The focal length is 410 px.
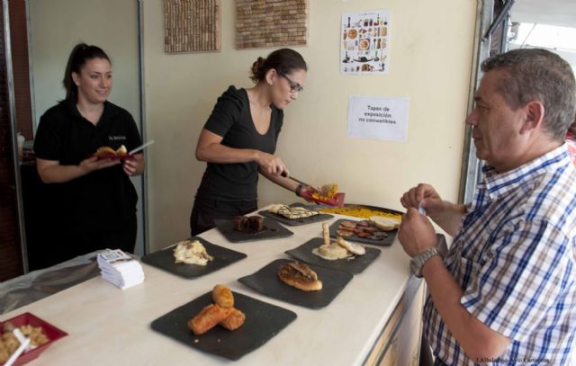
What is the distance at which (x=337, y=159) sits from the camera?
8.26 ft

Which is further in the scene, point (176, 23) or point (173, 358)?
point (176, 23)

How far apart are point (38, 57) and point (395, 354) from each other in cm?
426

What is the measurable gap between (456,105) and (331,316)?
5.09 feet

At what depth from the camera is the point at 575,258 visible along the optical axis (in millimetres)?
873

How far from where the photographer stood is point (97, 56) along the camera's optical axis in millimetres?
2070

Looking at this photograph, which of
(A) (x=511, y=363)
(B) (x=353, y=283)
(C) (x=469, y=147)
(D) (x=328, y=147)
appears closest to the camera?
(A) (x=511, y=363)

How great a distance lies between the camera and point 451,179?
2211 millimetres

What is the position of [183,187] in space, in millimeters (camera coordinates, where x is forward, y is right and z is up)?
(3139, -812, -35)

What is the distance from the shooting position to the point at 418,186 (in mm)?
1689

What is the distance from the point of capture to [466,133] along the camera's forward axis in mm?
2129

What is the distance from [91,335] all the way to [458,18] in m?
2.13

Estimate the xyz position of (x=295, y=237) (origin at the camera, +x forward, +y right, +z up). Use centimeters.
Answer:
(165, 3, -22)

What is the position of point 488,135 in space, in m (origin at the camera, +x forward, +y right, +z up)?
(1.06, 0.52, 0.12)

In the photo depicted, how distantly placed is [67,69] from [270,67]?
1.05m

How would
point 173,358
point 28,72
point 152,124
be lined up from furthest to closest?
point 28,72 → point 152,124 → point 173,358

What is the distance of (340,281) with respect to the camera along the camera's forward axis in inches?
47.9

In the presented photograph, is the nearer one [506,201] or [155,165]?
[506,201]

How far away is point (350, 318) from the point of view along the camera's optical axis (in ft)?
3.38

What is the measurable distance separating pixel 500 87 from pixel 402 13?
1.38m

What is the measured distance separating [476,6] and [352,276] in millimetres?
1598

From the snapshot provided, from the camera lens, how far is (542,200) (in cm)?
91

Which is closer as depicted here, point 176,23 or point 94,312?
point 94,312
